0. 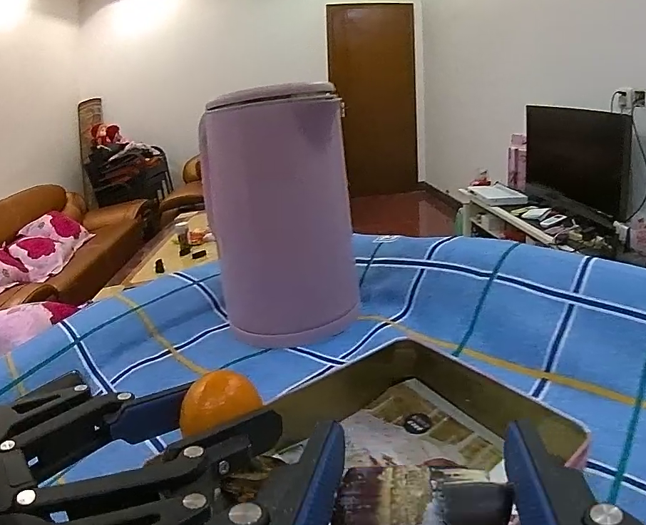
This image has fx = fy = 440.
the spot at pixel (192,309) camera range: 18.4 inches
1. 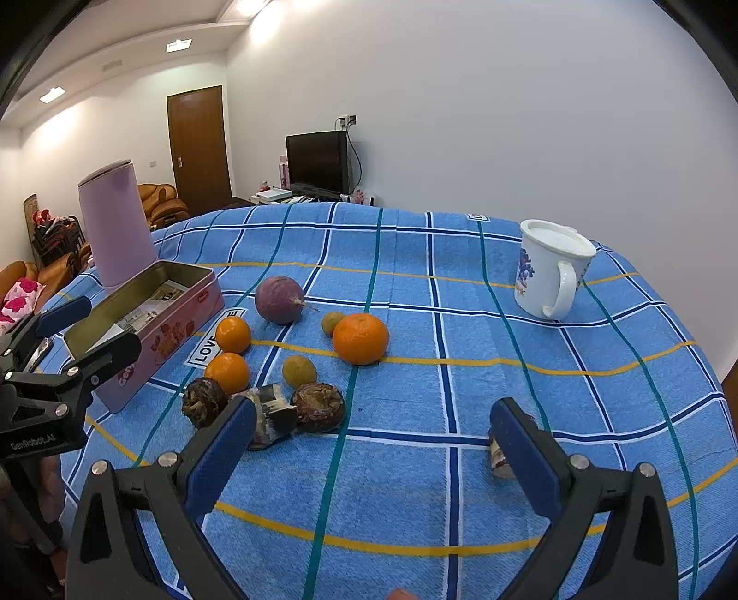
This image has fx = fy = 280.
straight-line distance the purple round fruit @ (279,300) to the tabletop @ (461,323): 7.3 inches
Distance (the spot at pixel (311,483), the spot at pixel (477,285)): 12.1 inches
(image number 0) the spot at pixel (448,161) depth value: 145.4 inches
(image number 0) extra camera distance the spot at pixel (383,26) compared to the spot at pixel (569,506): 156.1 inches
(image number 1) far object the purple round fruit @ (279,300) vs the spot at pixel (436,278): The spot at pixel (436,278)
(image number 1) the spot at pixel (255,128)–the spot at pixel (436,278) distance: 135.0 inches
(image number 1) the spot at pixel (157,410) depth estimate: 7.4 inches
